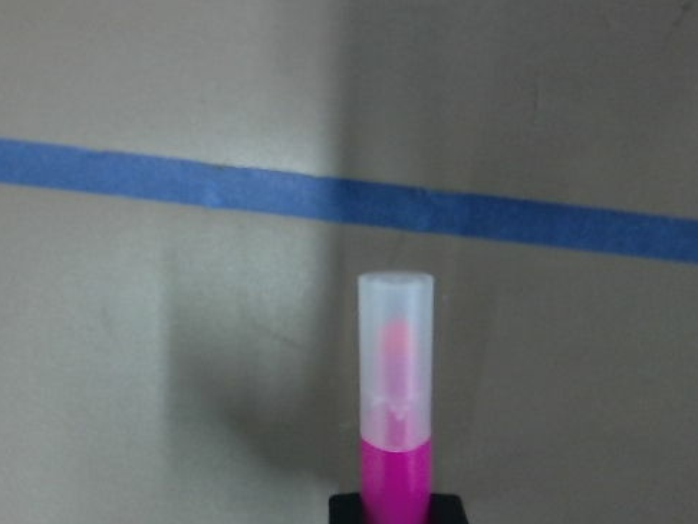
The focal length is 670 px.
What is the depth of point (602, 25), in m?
0.14
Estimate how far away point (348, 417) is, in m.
0.17
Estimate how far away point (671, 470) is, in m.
0.17
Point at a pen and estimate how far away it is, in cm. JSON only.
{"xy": [394, 299], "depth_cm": 14.0}
